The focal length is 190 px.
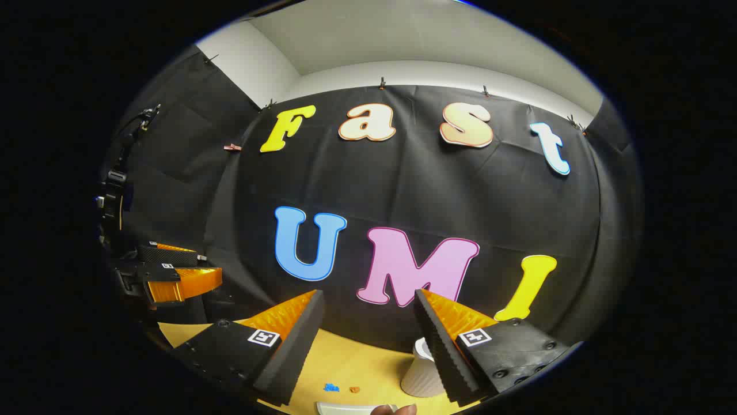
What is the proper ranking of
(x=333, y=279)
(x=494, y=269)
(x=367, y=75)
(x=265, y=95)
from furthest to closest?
1. (x=265, y=95)
2. (x=367, y=75)
3. (x=333, y=279)
4. (x=494, y=269)

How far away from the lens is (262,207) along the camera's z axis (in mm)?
742

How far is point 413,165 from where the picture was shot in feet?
1.85

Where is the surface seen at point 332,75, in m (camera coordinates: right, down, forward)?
(-0.267, -1.119, 0.957)

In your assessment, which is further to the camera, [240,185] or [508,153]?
[240,185]

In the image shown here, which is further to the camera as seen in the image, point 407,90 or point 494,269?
point 407,90

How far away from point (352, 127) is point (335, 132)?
79mm

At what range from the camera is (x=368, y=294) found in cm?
55.5

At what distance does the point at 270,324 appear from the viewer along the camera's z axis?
0.253ft

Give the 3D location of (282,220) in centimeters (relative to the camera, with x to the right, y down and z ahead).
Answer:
(-35.1, 3.9, 68.9)

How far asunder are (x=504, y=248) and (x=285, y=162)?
0.94 m

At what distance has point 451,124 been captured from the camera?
1.834 ft

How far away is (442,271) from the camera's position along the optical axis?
49.3 cm

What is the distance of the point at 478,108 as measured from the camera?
0.53 metres

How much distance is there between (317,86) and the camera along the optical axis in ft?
3.20

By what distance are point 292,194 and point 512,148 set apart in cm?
86.6

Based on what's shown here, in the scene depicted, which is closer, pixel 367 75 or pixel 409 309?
pixel 409 309

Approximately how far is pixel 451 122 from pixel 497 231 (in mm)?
466

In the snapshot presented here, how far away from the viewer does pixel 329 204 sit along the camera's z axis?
63.9 cm

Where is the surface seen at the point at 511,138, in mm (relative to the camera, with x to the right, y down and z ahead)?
(525, -307, 472)

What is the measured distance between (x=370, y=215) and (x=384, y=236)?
0.09 m

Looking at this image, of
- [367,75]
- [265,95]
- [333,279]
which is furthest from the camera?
[265,95]

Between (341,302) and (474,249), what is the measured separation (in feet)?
1.62
